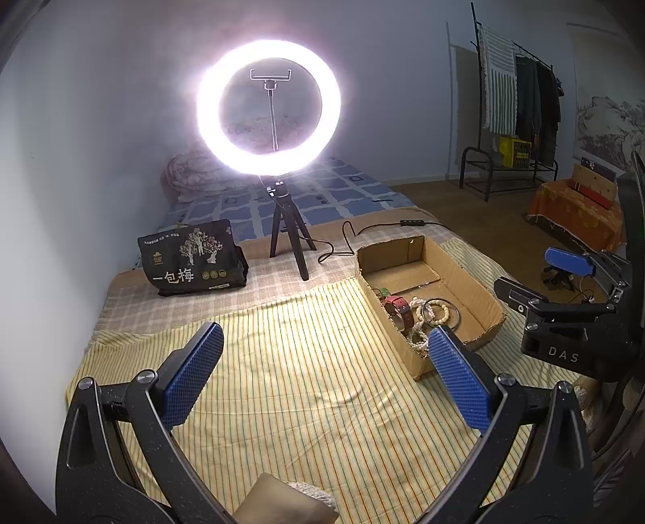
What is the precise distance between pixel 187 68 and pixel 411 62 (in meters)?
1.617

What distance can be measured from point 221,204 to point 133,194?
1.304 feet

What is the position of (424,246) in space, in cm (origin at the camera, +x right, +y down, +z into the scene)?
(21.6, -1.9, 50.0)

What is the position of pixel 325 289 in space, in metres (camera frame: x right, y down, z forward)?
(0.003, 0.067, 0.479)

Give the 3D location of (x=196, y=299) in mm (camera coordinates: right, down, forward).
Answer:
(-271, 96, 479)

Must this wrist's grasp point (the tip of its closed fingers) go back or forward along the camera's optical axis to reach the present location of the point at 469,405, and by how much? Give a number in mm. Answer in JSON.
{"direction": "back", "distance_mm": 65}

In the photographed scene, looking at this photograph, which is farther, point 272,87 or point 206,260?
point 206,260

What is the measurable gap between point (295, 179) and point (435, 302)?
0.993 meters

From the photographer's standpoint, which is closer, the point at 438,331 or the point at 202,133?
the point at 438,331

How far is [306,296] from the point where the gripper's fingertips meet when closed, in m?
0.334

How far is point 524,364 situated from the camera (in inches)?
10.58

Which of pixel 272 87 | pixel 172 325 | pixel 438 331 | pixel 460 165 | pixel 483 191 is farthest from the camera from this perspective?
pixel 460 165

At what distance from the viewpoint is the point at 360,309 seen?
1.405 feet

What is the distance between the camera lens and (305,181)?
45.76 inches

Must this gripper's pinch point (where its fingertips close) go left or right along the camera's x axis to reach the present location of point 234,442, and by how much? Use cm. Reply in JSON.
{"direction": "left", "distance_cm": 11.5}

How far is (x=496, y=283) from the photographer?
16.1 cm

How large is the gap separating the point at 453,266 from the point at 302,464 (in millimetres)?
408

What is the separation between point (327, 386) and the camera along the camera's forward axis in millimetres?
310

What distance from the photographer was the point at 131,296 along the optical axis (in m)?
0.491

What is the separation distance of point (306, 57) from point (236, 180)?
0.900 m

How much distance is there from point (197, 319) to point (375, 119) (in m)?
1.804

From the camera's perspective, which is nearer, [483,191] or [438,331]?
[438,331]

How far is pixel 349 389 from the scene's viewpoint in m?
0.301

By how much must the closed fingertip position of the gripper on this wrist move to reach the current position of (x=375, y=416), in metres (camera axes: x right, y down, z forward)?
(0.067, 0.172, 0.134)

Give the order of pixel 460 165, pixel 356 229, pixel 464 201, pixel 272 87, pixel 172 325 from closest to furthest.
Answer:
1. pixel 272 87
2. pixel 172 325
3. pixel 356 229
4. pixel 464 201
5. pixel 460 165

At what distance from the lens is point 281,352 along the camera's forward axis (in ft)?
1.192

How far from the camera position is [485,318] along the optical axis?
0.341 meters
